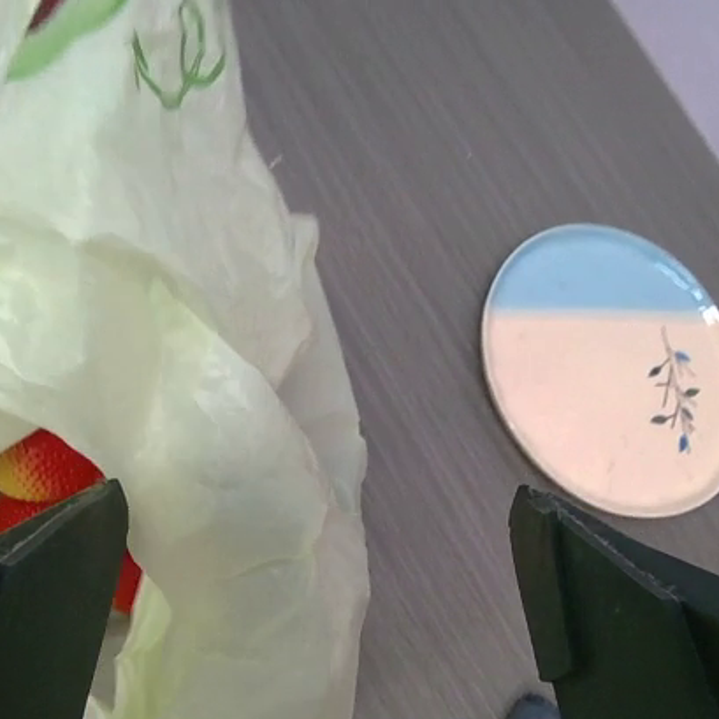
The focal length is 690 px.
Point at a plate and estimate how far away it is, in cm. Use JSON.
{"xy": [614, 361], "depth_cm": 46.4}
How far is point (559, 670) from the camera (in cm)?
12.5
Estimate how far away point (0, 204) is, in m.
0.154
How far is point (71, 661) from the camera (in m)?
0.118
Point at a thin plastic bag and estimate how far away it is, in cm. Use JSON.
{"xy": [46, 220], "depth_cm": 15.2}
